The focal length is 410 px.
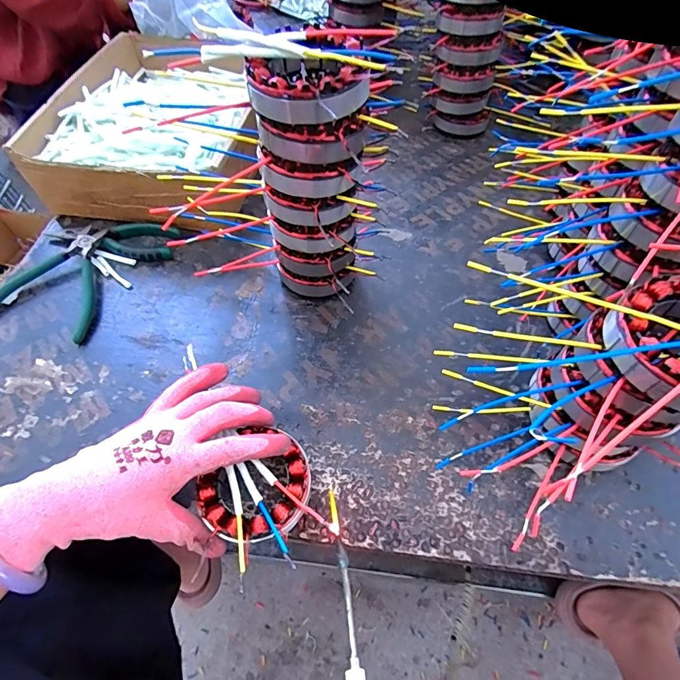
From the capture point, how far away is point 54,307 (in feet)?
1.445

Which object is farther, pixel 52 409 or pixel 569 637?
pixel 569 637

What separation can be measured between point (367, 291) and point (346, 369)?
0.343ft

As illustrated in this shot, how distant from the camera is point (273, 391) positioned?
15.34 inches

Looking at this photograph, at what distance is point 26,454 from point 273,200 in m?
0.307

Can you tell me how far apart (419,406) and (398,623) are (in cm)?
58.0

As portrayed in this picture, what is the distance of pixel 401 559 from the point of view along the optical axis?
0.664 meters

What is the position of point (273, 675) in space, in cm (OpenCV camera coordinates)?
(-11.6, 58.3, 70.9)

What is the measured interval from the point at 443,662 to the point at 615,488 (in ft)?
1.884

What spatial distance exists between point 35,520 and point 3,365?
23.2cm

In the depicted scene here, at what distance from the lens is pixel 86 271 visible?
0.457 metres

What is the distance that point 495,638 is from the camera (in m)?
0.723

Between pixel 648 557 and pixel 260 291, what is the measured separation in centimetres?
41.8

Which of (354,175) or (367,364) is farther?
(367,364)

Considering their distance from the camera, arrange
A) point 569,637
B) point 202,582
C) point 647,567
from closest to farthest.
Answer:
point 647,567 < point 202,582 < point 569,637

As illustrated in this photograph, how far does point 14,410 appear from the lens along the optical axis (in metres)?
0.373

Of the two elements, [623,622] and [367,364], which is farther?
[623,622]

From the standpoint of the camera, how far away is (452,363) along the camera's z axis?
0.410 meters

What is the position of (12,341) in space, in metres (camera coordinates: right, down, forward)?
(-0.332, 0.002, 0.413)

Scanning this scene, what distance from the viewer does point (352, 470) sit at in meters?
0.349

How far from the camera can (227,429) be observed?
32.1cm

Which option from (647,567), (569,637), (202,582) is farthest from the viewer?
(569,637)

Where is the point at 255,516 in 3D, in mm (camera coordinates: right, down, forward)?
(-63, 131, 301)
